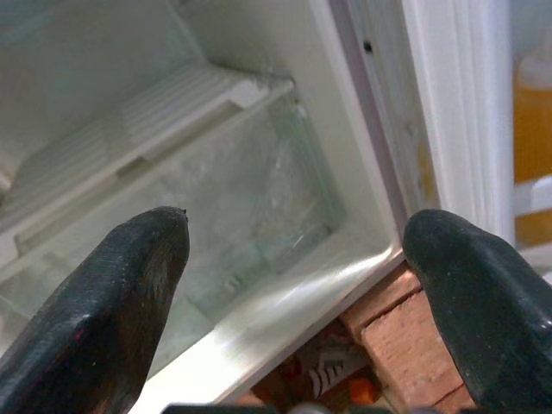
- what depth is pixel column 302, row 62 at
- 33 cm.
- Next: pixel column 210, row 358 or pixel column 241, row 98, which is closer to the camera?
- Pixel column 241, row 98.
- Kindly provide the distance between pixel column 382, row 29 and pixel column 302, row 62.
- 11 cm.
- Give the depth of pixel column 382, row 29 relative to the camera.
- 24 cm.
